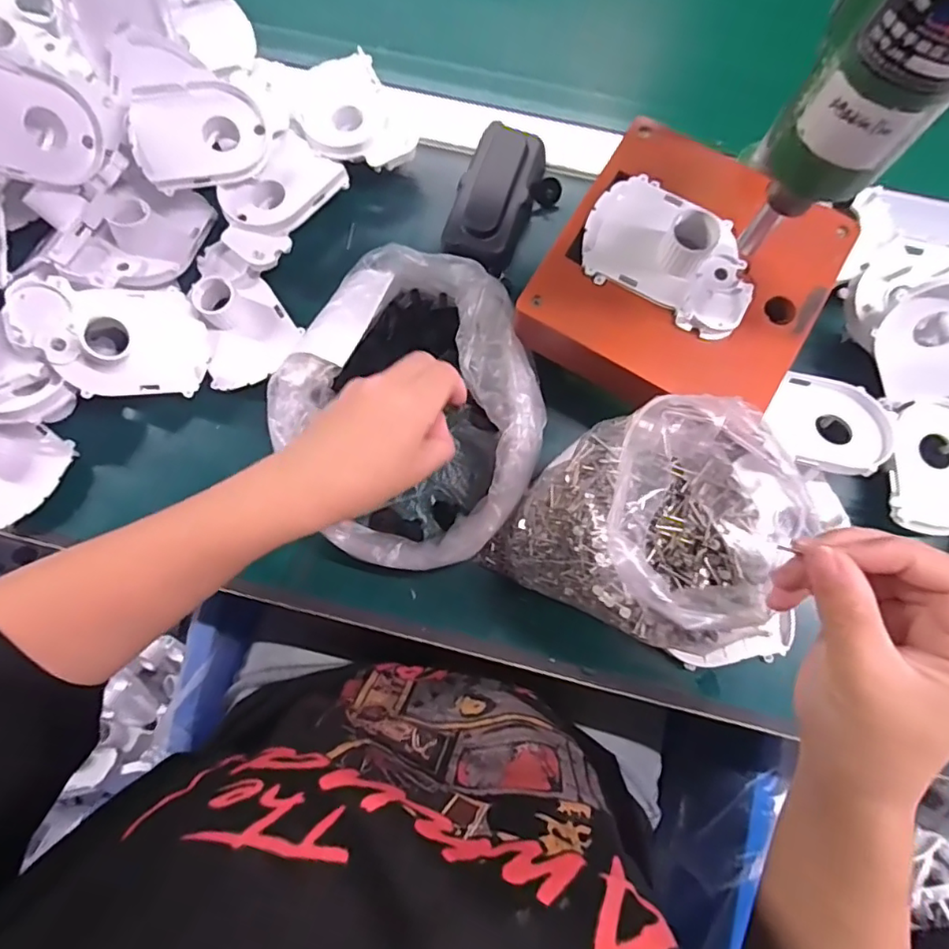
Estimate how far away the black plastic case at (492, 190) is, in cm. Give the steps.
Edges: (522, 131), (468, 258)
Actual size ~ 9.8 cm
Apparent size = sqrt((522 - 468)**2 + (258 - 131)**2) = 138 px
Focal length ~ 570 px
Depth = focal length * actual size / apparent size = 570 * 9.8 / 138 = 40.5 cm
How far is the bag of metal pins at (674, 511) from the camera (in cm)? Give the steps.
Edges: (525, 496), (769, 617)
Actual size ~ 14.2 cm
Apparent size = sqrt((769 - 525)**2 + (617 - 496)**2) = 272 px
Depth = focal length * actual size / apparent size = 570 * 14.2 / 272 = 29.8 cm
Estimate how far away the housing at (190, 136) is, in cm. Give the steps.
Edges: (127, 136), (271, 136)
Actual size ~ 9.8 cm
Apparent size = 271 - 127 = 144 px
Depth = focal length * actual size / apparent size = 570 * 9.8 / 144 = 38.8 cm
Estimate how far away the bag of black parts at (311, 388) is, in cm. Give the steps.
Edges: (405, 246), (405, 570)
Actual size ~ 20.5 cm
Apparent size = 570 - 246 = 324 px
Depth = focal length * actual size / apparent size = 570 * 20.5 / 324 = 36.1 cm
